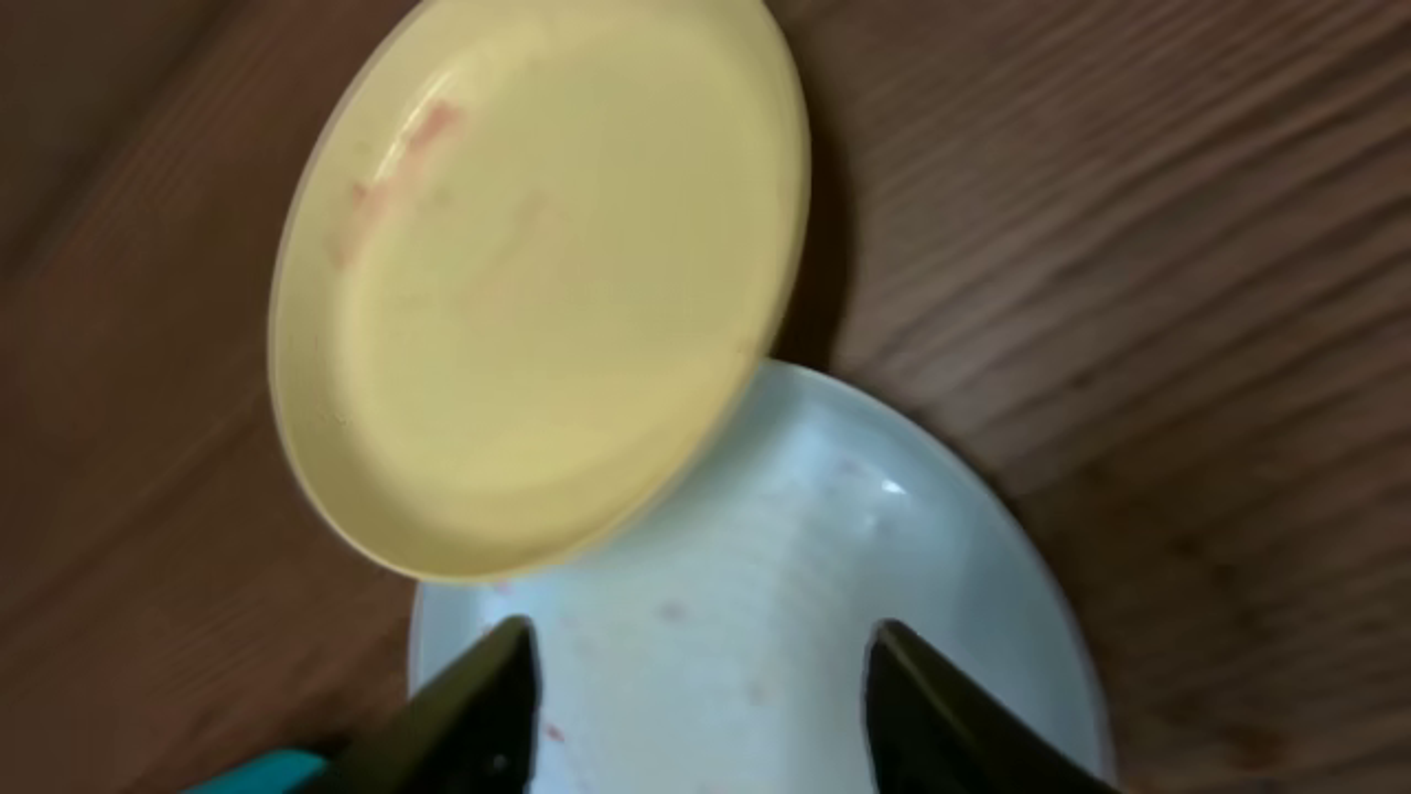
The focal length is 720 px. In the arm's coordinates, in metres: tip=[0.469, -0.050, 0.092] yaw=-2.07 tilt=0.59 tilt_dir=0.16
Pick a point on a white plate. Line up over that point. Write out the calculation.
White plate: at (830, 528)
Spot straight below the gripper: (837, 543)
Error right in the image ≈ -0.002 m
Error up in the image ≈ 0.004 m
Image right, in the arm's axes = (cos(yaw), sin(yaw)) = (cos(-2.07), sin(-2.07)) = (-0.479, -0.878)
Image up, in the arm's axes = (-sin(yaw), cos(yaw)) = (0.878, -0.479)
Move = error right · image right + error up · image up = -0.002 · (-0.479, -0.878) + 0.004 · (0.878, -0.479) = (0.004, 0.000) m
New position = tip + move = (0.469, -0.050) + (0.004, 0.000) = (0.473, -0.050) m
Length of the move = √(0.004² + 0.000²) = 0.004 m
Lined up before the move (within 0.02 m)? 0.004 < 0.02, so yes
